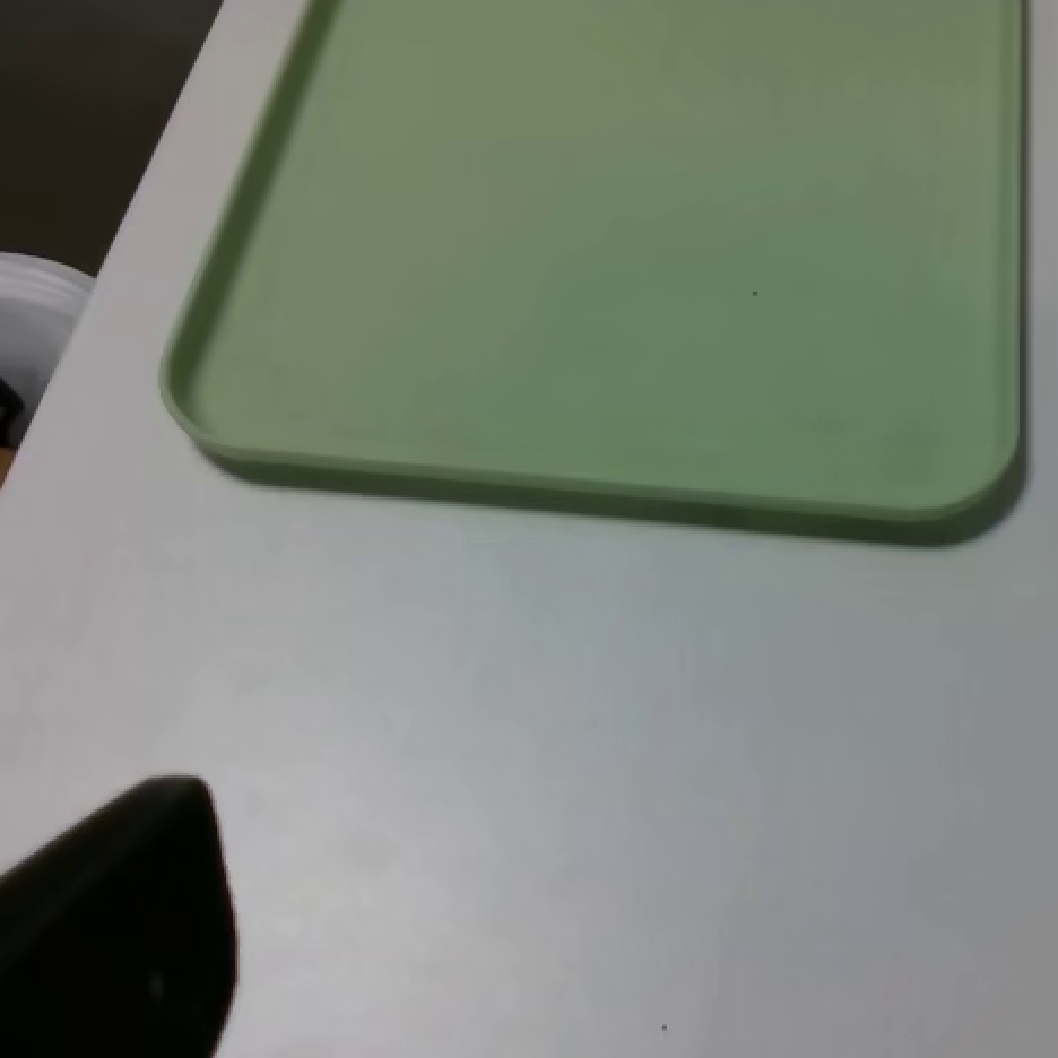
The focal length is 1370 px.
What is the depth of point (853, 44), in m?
0.518
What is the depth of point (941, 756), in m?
0.373
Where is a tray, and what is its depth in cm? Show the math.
Location: (591, 243)
Edges: (206, 256), (1018, 256)
Span in pixels = 1018 − 206 = 812 px
True span ≈ 26.8 cm
Distance = focal length × true span / span in pixels = 1370 × 26.8 / 812 = 45.2 cm
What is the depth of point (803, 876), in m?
0.355
